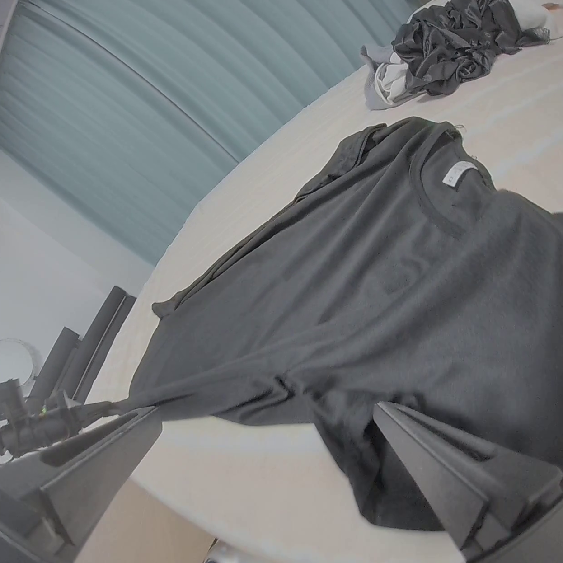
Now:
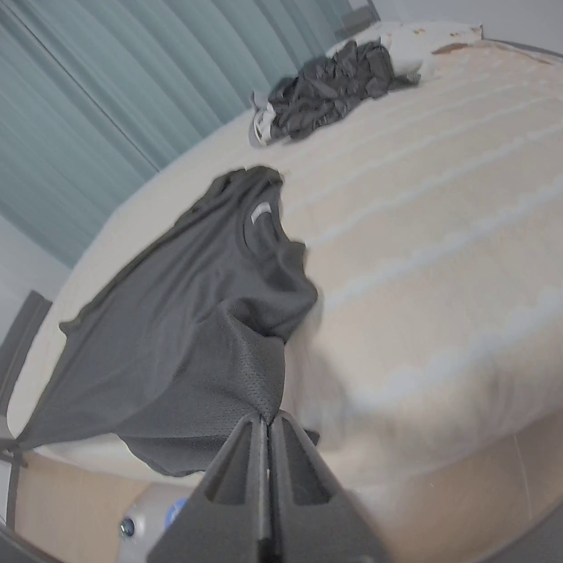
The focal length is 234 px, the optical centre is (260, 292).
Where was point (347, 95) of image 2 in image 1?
[482, 47]
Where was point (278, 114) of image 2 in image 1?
[412, 64]
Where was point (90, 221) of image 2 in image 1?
[172, 218]
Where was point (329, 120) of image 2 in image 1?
[473, 73]
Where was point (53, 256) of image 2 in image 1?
[137, 254]
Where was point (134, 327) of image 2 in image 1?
[262, 344]
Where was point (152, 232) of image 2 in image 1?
[257, 216]
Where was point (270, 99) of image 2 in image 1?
[396, 47]
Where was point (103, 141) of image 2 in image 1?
[180, 137]
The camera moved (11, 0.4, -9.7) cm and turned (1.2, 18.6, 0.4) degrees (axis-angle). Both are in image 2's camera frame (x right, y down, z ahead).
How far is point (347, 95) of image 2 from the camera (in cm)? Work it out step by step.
Match in image 1: (482, 47)
Lens distortion: too large to triangulate
Depth ≈ 37.3 cm
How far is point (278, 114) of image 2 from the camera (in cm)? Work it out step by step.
Match in image 1: (412, 64)
Lens distortion: too large to triangulate
Depth ≈ 39.1 cm
